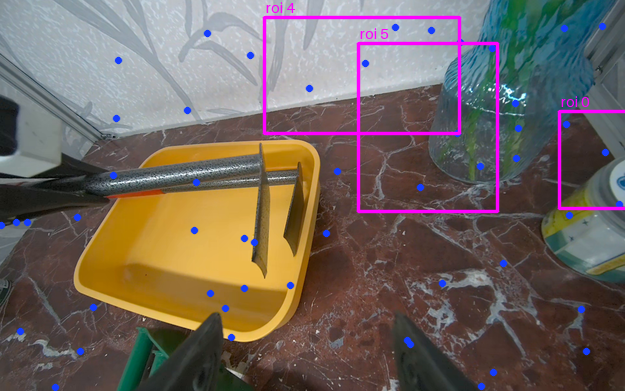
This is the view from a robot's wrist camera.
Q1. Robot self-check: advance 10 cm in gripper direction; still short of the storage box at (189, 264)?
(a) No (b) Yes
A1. (b) Yes

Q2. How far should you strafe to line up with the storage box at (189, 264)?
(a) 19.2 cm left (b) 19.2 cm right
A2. (a) 19.2 cm left

